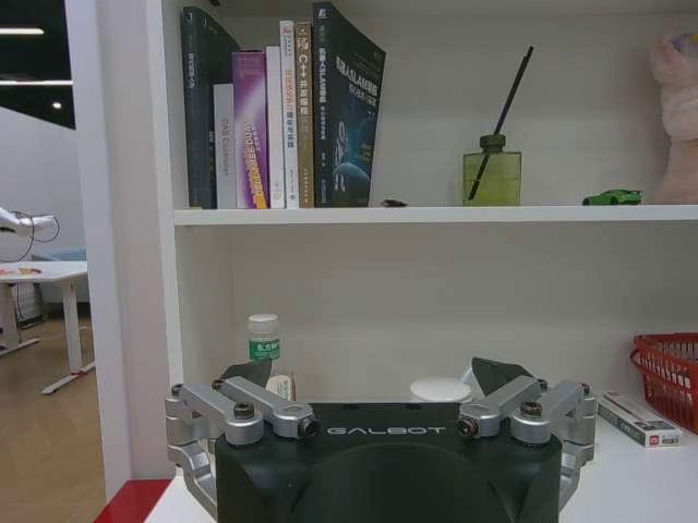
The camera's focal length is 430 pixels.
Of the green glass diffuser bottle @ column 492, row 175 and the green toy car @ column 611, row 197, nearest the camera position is the green toy car.
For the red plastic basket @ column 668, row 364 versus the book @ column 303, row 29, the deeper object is the red plastic basket.
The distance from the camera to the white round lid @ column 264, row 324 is 21.1 in.
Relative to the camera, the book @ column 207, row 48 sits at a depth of 22.2 in.
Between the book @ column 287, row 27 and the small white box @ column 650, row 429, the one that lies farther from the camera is the small white box.
